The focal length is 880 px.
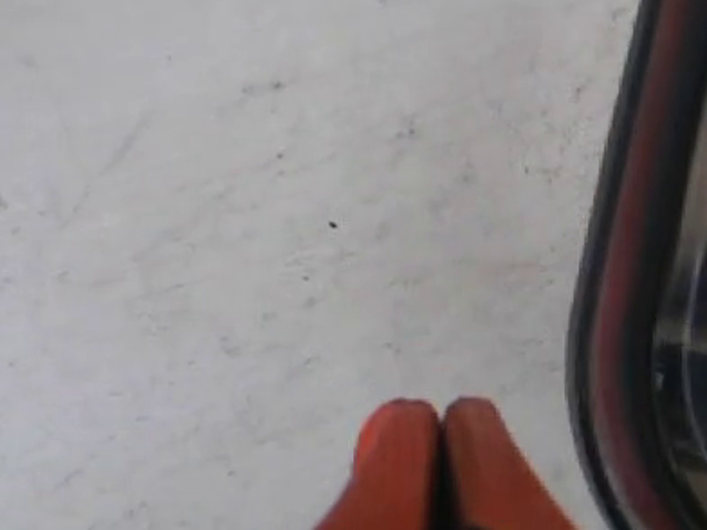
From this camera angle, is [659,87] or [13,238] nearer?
[659,87]

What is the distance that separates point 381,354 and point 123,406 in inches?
2.31

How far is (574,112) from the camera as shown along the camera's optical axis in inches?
7.77

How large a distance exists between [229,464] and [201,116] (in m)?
0.079

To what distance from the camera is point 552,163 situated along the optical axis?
0.198m

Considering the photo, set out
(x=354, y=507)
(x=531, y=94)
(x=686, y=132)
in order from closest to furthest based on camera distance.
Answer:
1. (x=354, y=507)
2. (x=686, y=132)
3. (x=531, y=94)

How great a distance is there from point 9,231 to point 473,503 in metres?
0.147

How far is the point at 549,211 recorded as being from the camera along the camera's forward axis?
19.9 centimetres

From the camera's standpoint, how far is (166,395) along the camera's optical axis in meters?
0.206

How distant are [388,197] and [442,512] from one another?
0.110 metres

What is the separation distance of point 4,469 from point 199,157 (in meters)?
0.082

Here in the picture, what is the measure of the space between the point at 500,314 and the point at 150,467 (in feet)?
0.282

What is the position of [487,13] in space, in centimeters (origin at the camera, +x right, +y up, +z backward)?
(3.0, 5.7, -19.6)

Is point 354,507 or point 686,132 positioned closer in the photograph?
point 354,507

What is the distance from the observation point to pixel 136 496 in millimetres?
208

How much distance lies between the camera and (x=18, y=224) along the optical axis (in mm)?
203

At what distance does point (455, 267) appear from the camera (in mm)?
201

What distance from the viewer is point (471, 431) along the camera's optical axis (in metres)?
0.104

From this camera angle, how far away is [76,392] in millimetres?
206

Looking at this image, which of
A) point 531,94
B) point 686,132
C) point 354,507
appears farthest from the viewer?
point 531,94

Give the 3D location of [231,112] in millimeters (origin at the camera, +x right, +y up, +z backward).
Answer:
(-27, 34, -200)

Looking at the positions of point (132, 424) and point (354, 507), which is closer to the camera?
point (354, 507)

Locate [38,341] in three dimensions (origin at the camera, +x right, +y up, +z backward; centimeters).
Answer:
(-6.9, -1.7, -20.6)
